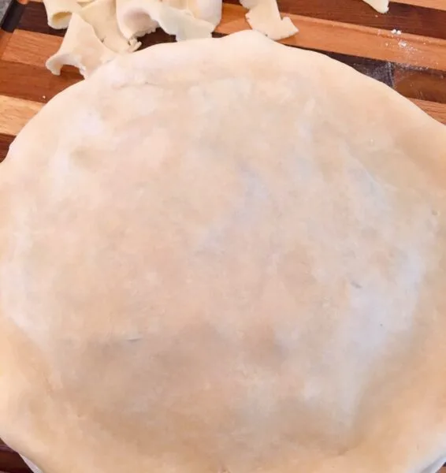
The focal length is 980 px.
How far back from the lens is the dough scrap @ (79, 49)? I need it in millimetres. Roughly is fine. Say it as you would aloud. -> six hundred three millimetres
Would you say the dough scrap @ (79, 49) is wider than 60 millimetres? (yes/no) -> no
